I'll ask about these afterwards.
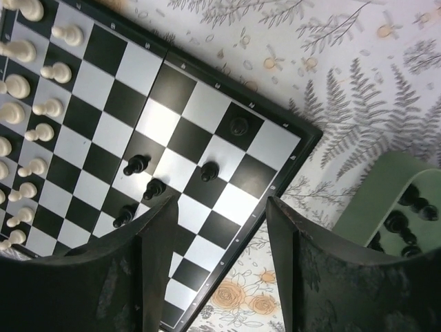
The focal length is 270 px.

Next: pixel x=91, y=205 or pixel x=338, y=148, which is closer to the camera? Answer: pixel x=338, y=148
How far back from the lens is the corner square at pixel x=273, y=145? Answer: 23 cm
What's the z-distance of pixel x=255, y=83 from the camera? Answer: 23 cm
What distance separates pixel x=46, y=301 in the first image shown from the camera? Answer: 5 cm
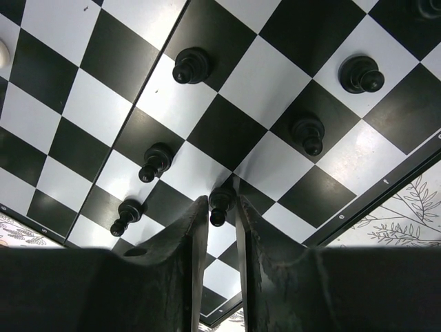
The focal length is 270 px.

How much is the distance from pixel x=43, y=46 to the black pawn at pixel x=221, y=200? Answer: 12 cm
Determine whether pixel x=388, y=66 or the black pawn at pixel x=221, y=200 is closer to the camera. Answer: pixel x=388, y=66
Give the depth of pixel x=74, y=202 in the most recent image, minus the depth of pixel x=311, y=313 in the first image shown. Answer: 10 cm
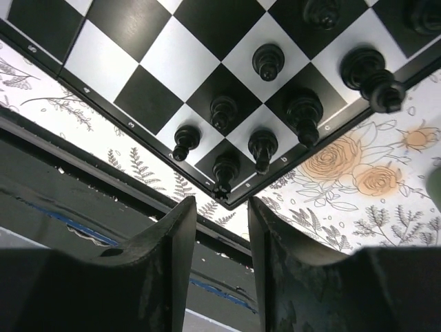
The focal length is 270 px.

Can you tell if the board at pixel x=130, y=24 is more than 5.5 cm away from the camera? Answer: yes
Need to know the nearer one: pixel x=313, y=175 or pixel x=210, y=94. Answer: pixel x=210, y=94
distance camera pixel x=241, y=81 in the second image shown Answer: 13 cm
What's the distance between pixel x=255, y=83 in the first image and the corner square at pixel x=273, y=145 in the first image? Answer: 5 cm
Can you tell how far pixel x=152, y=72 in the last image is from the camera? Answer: 15 cm
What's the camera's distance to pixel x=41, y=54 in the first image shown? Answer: 23 cm
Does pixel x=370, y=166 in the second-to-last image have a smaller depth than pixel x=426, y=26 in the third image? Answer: no
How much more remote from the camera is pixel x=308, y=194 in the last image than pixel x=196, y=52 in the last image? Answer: 7 cm
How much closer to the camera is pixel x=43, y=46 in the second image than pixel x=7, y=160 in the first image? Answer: 13 cm
